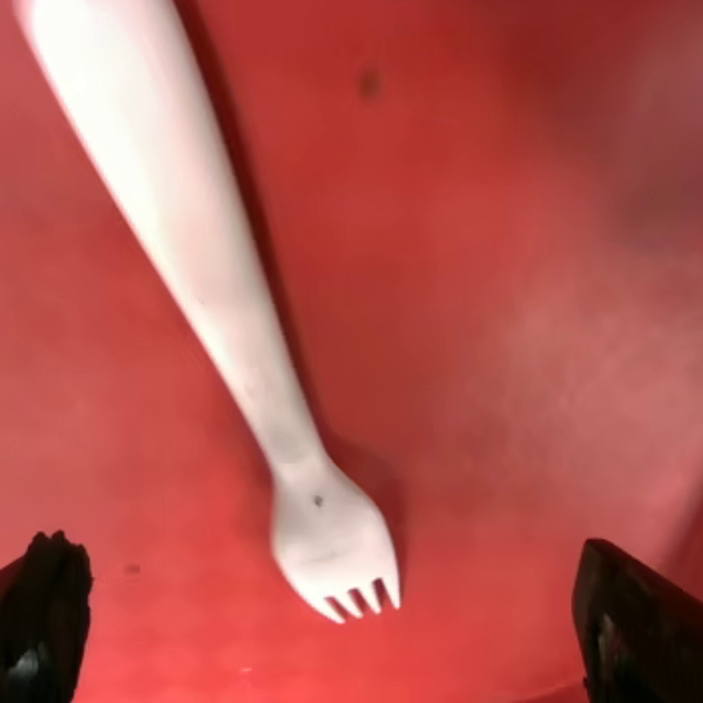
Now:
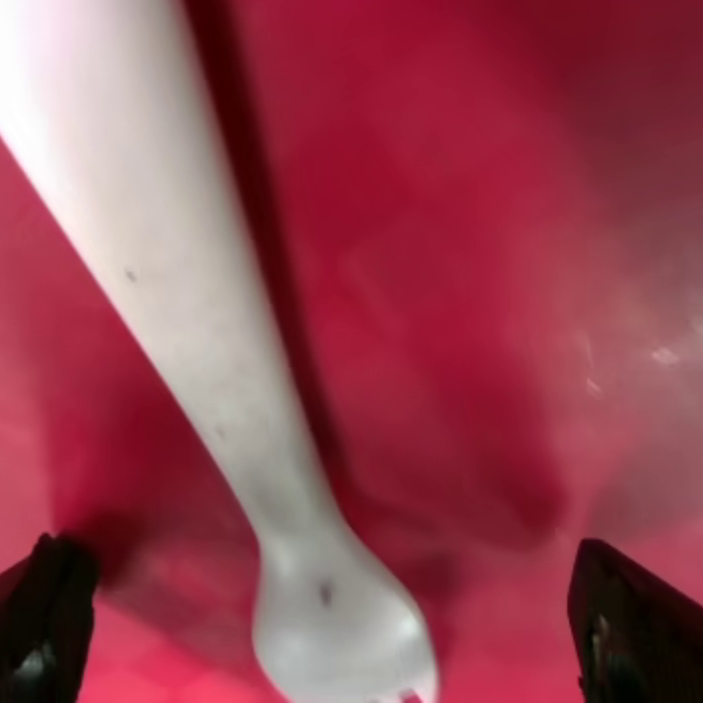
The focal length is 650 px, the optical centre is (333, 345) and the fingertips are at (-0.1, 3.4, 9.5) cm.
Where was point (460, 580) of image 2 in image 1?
[407, 498]
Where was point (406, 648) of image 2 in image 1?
[375, 546]
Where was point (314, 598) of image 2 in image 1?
[312, 506]
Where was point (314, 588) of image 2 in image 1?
[312, 499]
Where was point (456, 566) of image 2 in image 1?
[404, 488]
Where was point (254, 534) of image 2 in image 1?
[268, 461]
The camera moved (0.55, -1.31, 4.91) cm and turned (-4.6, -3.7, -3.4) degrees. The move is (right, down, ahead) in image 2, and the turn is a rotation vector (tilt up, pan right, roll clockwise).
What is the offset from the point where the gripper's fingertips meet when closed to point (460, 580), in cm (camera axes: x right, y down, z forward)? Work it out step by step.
In image 1: (407, 498)
Lens distortion: small
Without the rotation = (407, 498) rotated by (4.6, 3.7, 3.4) degrees = (441, 450)
Disparity in y = 450 - 580 = -130 px
Pixels from centre = 450 - 345 = 105 px
Depth = (focal length · move down - pixels from centre · move ahead) / disparity = (650 · (-1.31) - 105 · 4.91) / (-130) = (-851.5 - 515.55) / (-130) = -1367.05 / (-130) = 10.5 cm
Right of the camera = (x - centre x) · depth / focal length = (460 - 333) · 10.5 / 650 = 2.1 cm
Down from the camera = (y - centre y) · depth / focal length = (580 - 345) · 10.5 / 650 = 3.8 cm
Offset = (right, down, depth) - fingertips = (2.1, 3.8, 10.5) - (-0.1, 3.4, 9.5) = (2.2, 0.4, 1.0) cm
Would closing now pinch that exact spot? maybe
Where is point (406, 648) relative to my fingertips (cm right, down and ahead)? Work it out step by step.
In image 1: (375, 546)
Lens distortion: small
Without the rotation = (375, 546) rotated by (4.6, 3.7, 3.4) degrees = (406, 494)
Disparity in y = 494 - 648 = -154 px
Pixels from centre = 494 - 345 = 149 px
Depth = (focal length · move down - pixels from centre · move ahead) / disparity = (650 · (-1.31) - 149 · 4.91) / (-154) = (-851.5 - 731.59) / (-154) = -1583.09 / (-154) = 10.3 cm
Right of the camera = (x - centre x) · depth / focal length = (406 - 333) · 10.3 / 650 = 1.2 cm
Down from the camera = (y - centre y) · depth / focal length = (648 - 345) · 10.3 / 650 = 4.8 cm
Offset = (right, down, depth) - fingertips = (1.2, 4.8, 10.3) - (-0.1, 3.4, 9.5) = (1.3, 1.4, 0.8) cm
Would closing now pinch that exact spot? maybe
